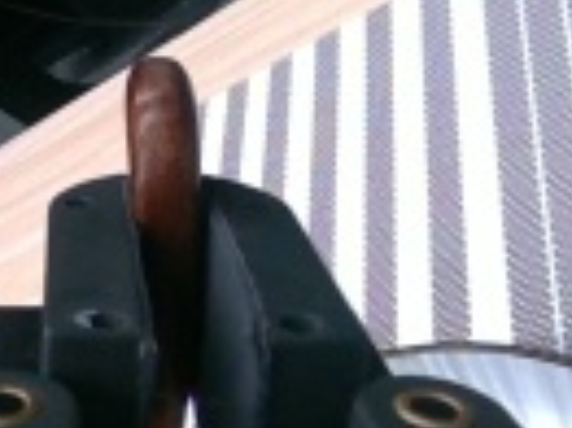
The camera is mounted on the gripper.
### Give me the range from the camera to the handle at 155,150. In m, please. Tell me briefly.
The handle at 155,150 has a depth from the camera of 0.095m.

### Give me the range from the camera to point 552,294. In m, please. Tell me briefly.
Point 552,294 has a depth from the camera of 0.262m.

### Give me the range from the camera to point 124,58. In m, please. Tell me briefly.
Point 124,58 has a depth from the camera of 1.629m.

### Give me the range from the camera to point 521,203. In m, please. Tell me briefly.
Point 521,203 has a depth from the camera of 0.280m.

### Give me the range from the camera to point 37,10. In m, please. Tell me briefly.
Point 37,10 has a depth from the camera of 1.559m.

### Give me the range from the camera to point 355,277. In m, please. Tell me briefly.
Point 355,277 has a depth from the camera of 0.306m.

